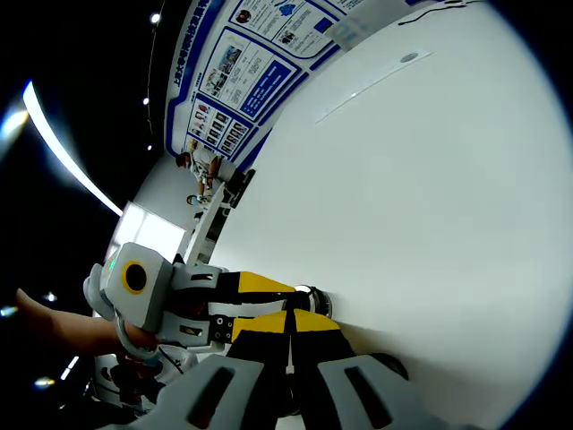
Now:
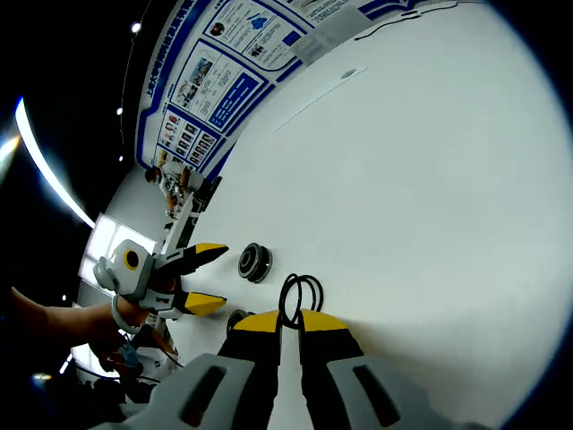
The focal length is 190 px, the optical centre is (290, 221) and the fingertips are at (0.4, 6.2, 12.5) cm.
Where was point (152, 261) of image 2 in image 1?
[169, 273]
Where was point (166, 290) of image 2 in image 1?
[194, 315]
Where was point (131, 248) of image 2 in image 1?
[134, 259]
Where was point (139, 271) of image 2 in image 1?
[147, 295]
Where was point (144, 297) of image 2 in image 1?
[161, 327]
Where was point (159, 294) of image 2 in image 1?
[184, 320]
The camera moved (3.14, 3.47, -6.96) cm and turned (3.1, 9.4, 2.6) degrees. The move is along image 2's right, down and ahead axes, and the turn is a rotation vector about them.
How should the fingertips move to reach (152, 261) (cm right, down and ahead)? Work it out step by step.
Match in image 1: (169, 273)
Lens distortion: too large to triangulate
Depth: about 22.2 cm
Right of the camera: about -20.3 cm
Down from the camera: about 5.9 cm
From the fingertips = (right, down, depth) - fingertips = (-20.3, 5.9, 22.2) - (0.4, 6.2, 12.5) = (-20.7, -0.3, 9.7) cm
Between the fingers? no
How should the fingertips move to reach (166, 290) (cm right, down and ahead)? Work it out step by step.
Match in image 1: (194, 315)
Lens distortion: too large to triangulate
Depth: about 22.7 cm
Right of the camera: about -18.5 cm
Down from the camera: about 10.4 cm
From the fingertips = (right, down, depth) - fingertips = (-18.5, 10.4, 22.7) - (0.4, 6.2, 12.5) = (-18.9, 4.2, 10.2) cm
Between the fingers? no
